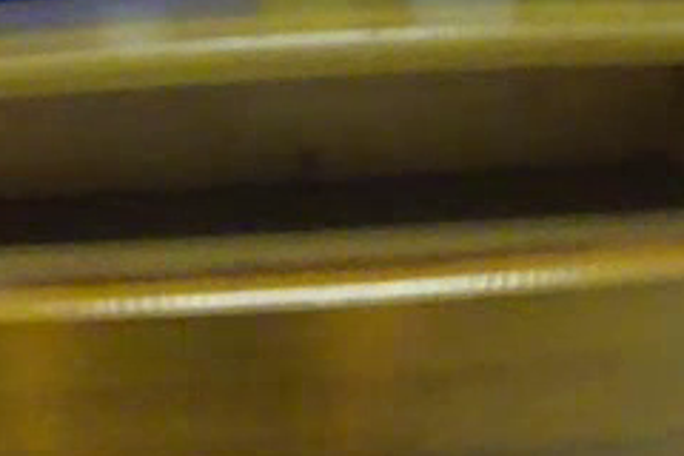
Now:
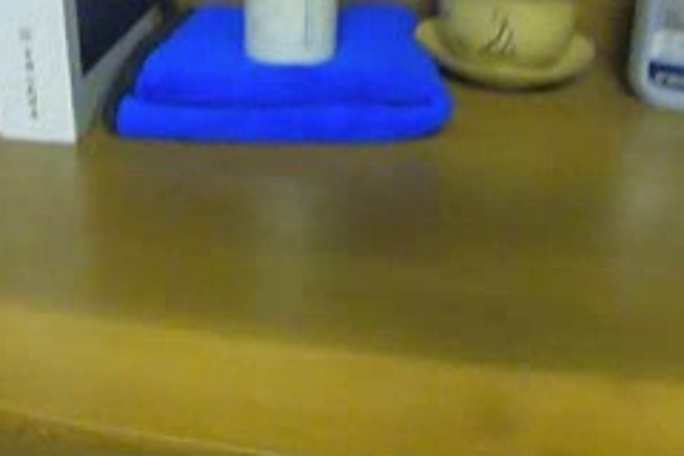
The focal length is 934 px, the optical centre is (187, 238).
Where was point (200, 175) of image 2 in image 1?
[58, 12]
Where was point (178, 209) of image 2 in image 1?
[49, 14]
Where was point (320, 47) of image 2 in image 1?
out of view
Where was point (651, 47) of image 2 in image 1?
out of view
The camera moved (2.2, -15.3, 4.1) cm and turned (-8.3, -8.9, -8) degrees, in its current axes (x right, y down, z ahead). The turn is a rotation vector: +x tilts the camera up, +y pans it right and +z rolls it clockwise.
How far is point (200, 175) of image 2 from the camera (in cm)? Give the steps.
Match in image 1: (58, 12)
Lens distortion: too large to triangulate
Depth by eye ≈ 34.4 cm
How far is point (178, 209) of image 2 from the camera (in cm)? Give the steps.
Match in image 1: (49, 14)
Lens distortion: too large to triangulate
Depth by eye ≈ 32.1 cm
